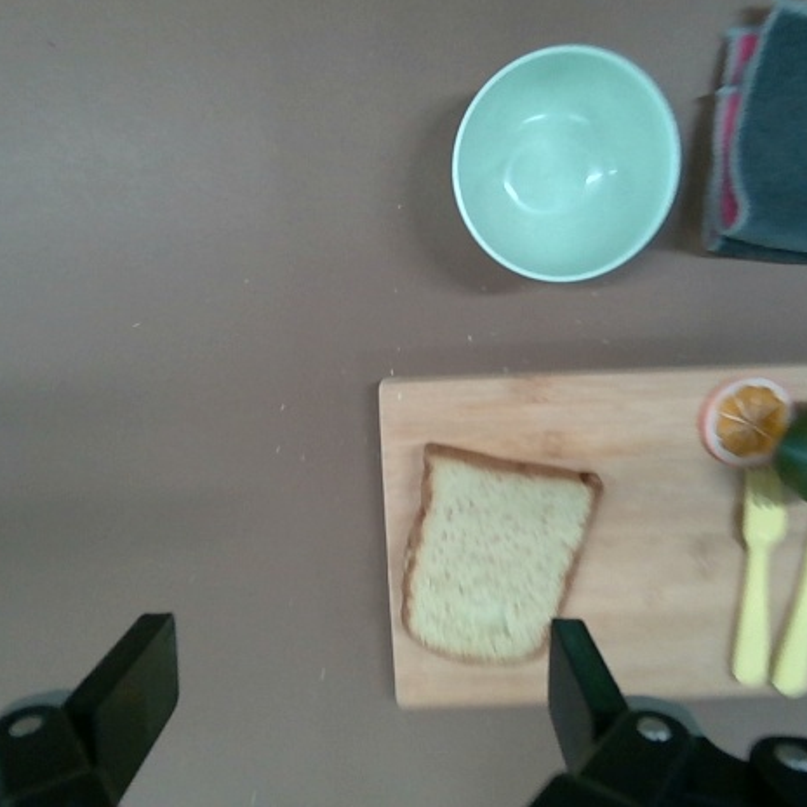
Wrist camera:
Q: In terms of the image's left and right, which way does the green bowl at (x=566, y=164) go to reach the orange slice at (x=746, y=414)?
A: right
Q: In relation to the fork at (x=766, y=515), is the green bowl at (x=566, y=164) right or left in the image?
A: left
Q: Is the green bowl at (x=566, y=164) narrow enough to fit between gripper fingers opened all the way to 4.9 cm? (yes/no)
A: no
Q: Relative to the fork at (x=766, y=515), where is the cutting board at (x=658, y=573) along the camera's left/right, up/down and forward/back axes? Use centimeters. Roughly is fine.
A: 6 cm to the left / 4 cm down / 2 cm forward
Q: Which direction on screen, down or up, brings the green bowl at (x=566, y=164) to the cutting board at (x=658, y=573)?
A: down
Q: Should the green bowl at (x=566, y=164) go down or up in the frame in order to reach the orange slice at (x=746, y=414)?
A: down
